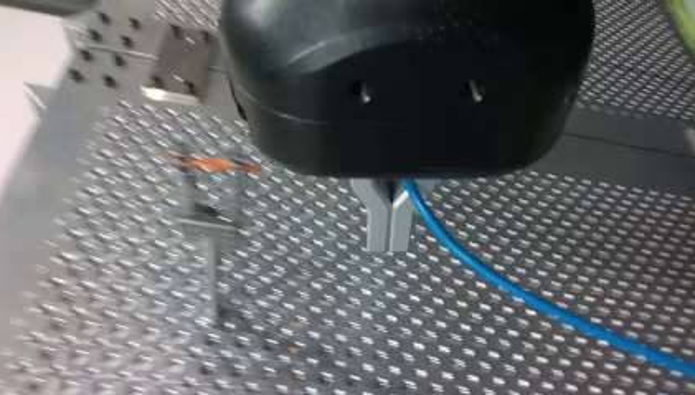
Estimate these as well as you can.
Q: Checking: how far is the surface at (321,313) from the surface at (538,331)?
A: 179 millimetres
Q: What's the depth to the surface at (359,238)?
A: 425 millimetres
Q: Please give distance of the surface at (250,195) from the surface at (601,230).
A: 338 millimetres
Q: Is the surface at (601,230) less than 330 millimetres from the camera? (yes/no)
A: no
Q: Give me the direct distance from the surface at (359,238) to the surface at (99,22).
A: 348 millimetres
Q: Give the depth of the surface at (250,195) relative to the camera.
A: 431 millimetres
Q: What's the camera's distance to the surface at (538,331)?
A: 405 millimetres
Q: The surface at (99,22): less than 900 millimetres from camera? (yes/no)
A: yes
